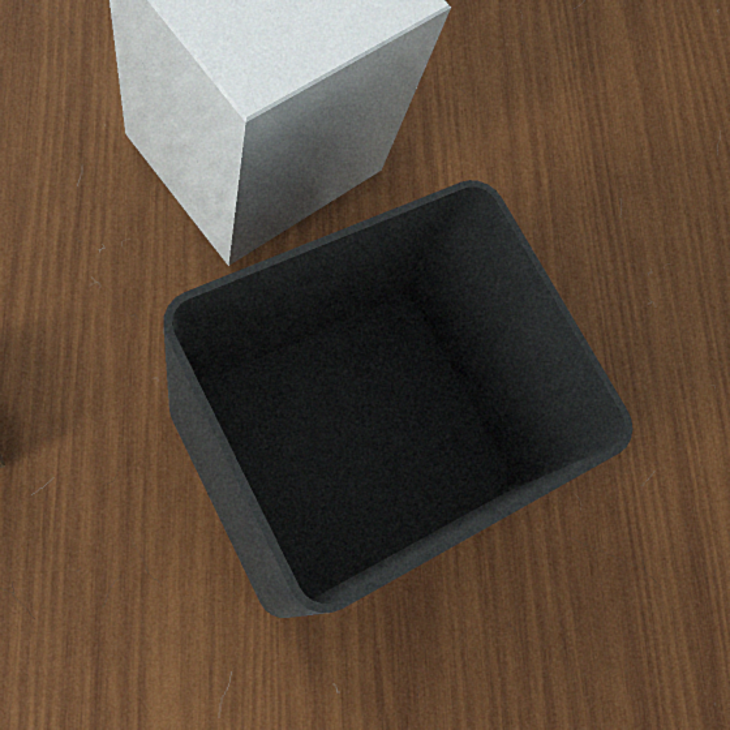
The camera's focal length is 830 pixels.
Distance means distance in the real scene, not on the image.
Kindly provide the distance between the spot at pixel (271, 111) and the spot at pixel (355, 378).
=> 110 mm
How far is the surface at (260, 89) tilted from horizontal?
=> 0 degrees
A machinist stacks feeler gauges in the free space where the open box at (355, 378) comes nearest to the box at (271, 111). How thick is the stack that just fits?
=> 35 mm
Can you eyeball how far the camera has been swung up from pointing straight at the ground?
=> 21 degrees
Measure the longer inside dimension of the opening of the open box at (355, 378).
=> 99 mm
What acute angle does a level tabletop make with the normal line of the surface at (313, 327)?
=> 1 degree
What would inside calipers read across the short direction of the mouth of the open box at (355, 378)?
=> 83 mm
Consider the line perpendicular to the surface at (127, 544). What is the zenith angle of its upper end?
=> 0 degrees
